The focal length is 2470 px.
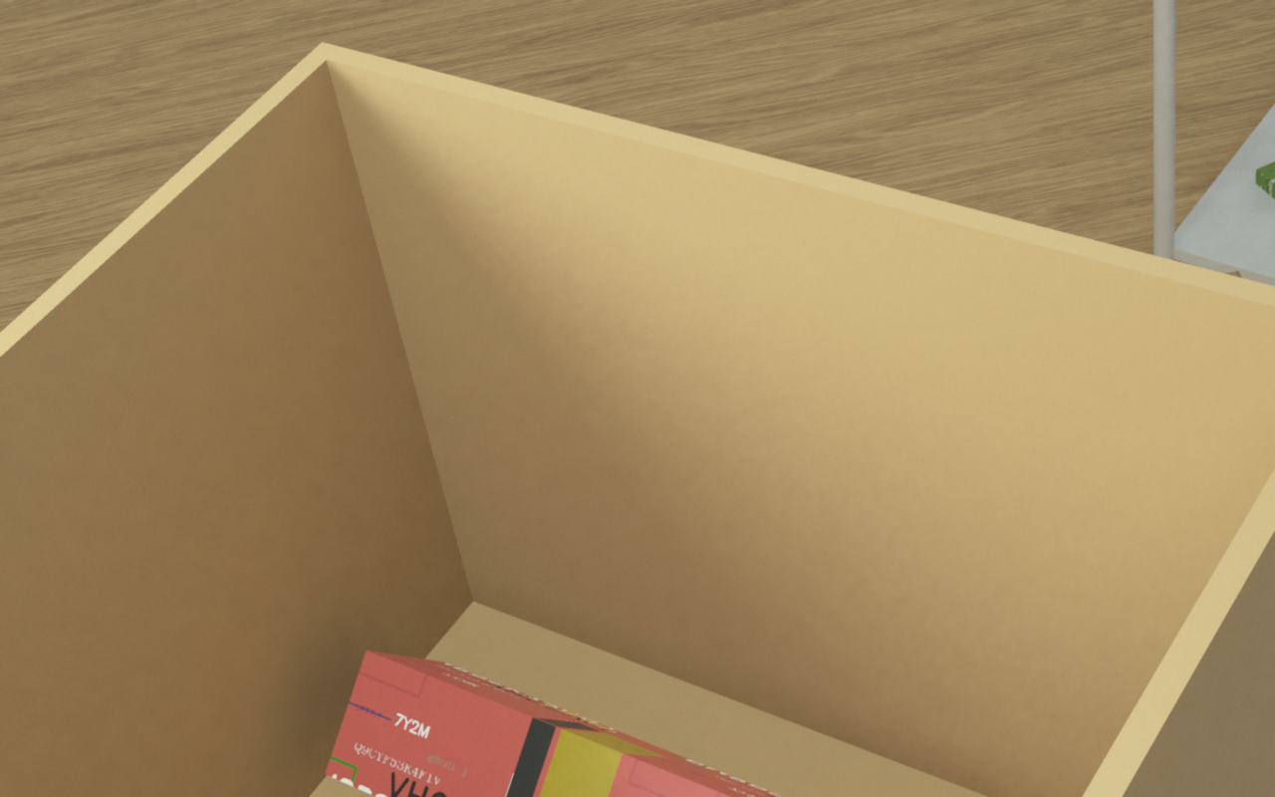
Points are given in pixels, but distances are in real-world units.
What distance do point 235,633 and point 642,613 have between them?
0.427ft

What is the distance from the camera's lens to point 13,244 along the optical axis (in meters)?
2.419

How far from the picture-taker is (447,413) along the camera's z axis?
752 millimetres

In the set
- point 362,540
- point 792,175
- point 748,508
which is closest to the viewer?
point 792,175

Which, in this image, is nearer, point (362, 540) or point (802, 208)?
point (802, 208)

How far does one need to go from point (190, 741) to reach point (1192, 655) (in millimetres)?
331

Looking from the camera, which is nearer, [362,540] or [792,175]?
[792,175]

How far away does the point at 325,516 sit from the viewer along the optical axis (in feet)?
2.395

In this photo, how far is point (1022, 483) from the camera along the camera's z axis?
0.629 m

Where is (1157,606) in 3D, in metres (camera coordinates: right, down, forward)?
(0.133, 0.053, 0.631)

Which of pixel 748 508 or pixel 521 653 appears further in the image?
pixel 521 653

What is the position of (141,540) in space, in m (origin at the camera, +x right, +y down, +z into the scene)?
(-0.133, 0.038, 0.660)

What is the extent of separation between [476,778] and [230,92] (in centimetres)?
194.7

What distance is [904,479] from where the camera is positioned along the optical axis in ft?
2.143

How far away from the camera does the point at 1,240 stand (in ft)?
7.961

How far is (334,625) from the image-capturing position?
2.460 ft

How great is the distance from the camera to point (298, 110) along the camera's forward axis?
0.667 m

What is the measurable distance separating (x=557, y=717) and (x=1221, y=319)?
0.249m

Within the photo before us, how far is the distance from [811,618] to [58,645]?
21.5 centimetres

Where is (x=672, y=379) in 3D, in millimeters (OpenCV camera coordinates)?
(10, -5, 680)

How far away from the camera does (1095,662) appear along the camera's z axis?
0.659 meters

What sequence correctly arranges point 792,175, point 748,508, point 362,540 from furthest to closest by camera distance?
point 362,540 → point 748,508 → point 792,175

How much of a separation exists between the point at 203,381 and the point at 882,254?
0.190m
